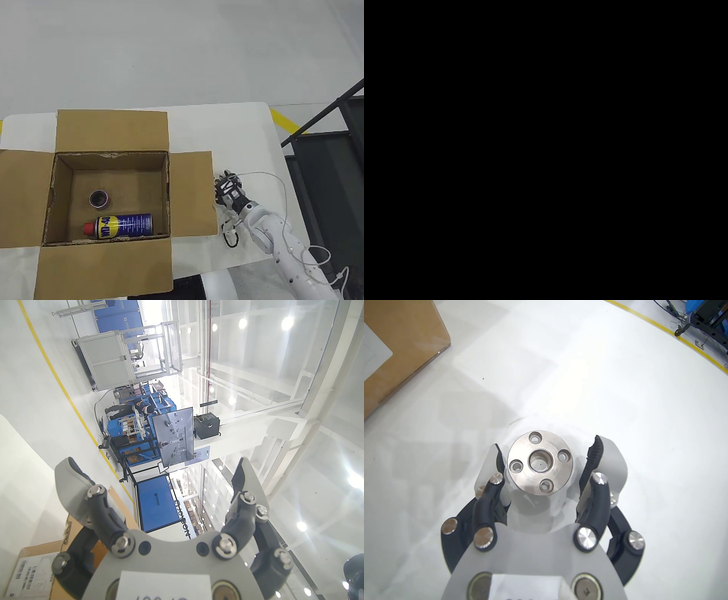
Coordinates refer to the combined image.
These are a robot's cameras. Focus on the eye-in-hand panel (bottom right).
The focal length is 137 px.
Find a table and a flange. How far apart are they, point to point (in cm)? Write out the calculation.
Table: at (620, 385), depth ≈ 17.9 cm
Flange: at (553, 474), depth ≈ 10.6 cm
Gap in the image plane ≈ 14.6 cm
Depth gap = 17.9 − 10.6 = 7.3 cm
Straight-line distance = √(gap in the image plane² + depth gap²) = √(14.6² + 7.3²) = 16.3 cm
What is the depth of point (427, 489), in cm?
13.5
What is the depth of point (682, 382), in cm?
18.9
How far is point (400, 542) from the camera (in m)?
0.12
